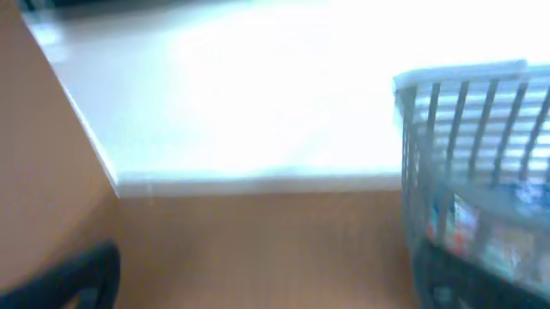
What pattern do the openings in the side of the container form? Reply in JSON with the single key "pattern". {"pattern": "grid"}
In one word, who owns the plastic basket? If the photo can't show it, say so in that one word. Unknown
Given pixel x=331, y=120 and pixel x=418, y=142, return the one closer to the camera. It's pixel x=418, y=142.
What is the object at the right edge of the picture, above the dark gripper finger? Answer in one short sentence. It is a light grey plastic basket with slotted sides.
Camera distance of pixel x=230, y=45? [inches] 20.5 inches, roughly.
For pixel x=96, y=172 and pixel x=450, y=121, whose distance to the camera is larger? My answer is pixel x=96, y=172.
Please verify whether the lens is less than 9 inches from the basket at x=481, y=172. no
